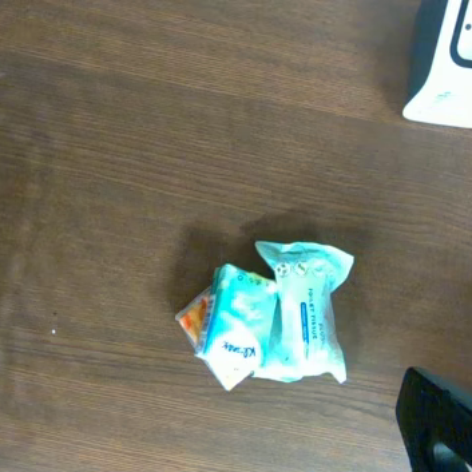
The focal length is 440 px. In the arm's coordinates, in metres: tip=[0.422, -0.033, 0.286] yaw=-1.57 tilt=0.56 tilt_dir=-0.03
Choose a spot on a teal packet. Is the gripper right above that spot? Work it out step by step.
Teal packet: at (312, 266)
Spot straight below the gripper: (177, 315)
Error right in the image: about 0.109 m
Error up in the image: about 0.042 m
Image right, in the arm's axes = (cos(yaw), sin(yaw)) = (cos(-1.57), sin(-1.57)) = (0.001, -1.000)
Image up, in the arm's axes = (-sin(yaw), cos(yaw)) = (1.000, 0.001)
Move = error right * image right + error up * image up = 0.109 * (0.001, -1.000) + 0.042 * (1.000, 0.001) = (0.042, -0.109) m
Target = tip + move = (0.422, -0.033) + (0.042, -0.109) = (0.464, -0.142) m
Length of the move = sqrt(0.042^2 + (-0.109)^2) = 0.117 m
Lined up (within 0.02 m)? 0.117 >= 0.02, so no
